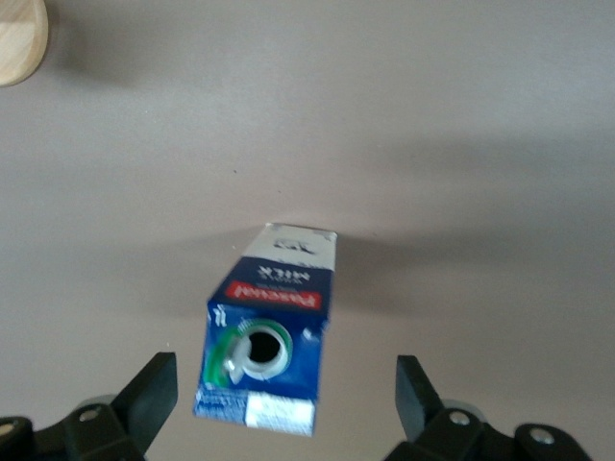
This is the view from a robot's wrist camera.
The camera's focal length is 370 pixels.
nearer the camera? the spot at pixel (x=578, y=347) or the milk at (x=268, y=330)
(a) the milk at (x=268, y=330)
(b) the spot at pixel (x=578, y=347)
a
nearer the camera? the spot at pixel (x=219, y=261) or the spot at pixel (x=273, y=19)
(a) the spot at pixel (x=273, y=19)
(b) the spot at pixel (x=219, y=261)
a
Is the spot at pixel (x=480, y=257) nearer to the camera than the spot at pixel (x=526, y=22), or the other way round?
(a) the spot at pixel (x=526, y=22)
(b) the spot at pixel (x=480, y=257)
a
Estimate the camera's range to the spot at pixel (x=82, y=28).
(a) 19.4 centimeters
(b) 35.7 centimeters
b
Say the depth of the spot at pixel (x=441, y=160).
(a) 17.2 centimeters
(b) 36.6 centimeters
b
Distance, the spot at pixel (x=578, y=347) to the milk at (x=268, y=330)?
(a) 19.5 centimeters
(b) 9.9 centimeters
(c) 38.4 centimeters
c
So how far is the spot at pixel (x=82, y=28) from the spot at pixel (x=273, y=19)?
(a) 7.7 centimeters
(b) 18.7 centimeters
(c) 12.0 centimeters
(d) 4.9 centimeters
b
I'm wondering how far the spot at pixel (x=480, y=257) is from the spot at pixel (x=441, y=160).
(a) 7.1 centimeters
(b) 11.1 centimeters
b
